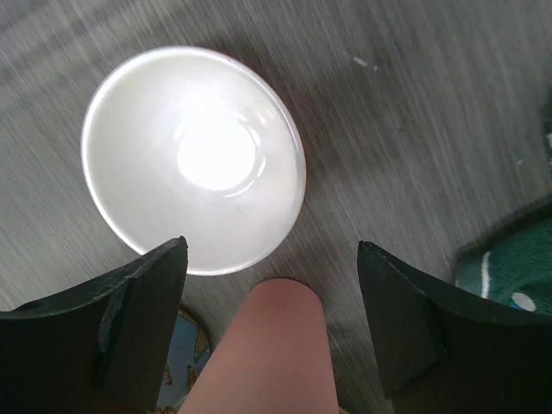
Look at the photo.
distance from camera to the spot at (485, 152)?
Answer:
Depth: 19.9cm.
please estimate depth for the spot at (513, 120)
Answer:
Depth: 19.1cm.
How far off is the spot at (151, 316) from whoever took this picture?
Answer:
The spot at (151, 316) sits about 10.7cm away.
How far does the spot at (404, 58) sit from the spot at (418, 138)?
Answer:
Roughly 4.7cm in a straight line.
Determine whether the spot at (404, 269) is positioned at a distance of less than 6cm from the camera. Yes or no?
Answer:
No
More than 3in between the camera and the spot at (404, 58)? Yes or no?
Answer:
Yes
